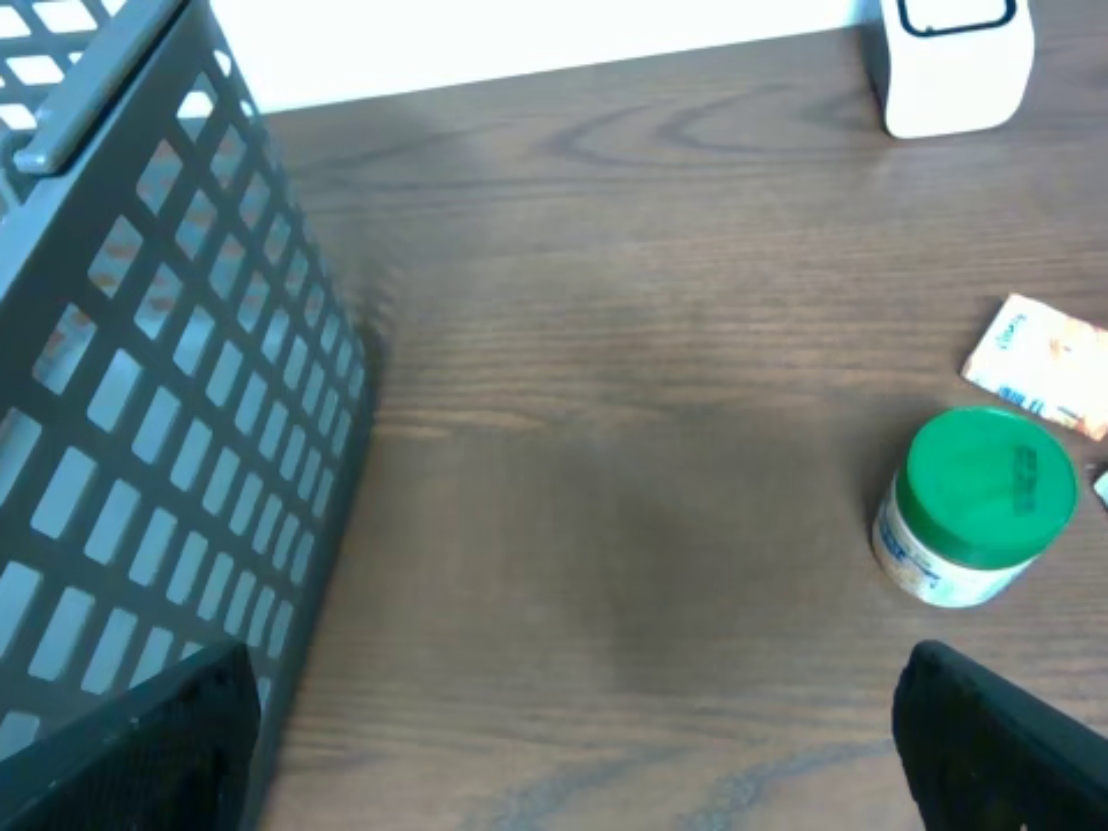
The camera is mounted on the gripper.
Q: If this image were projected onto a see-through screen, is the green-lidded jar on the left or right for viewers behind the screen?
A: left
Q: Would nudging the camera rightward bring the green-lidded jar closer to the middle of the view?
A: yes
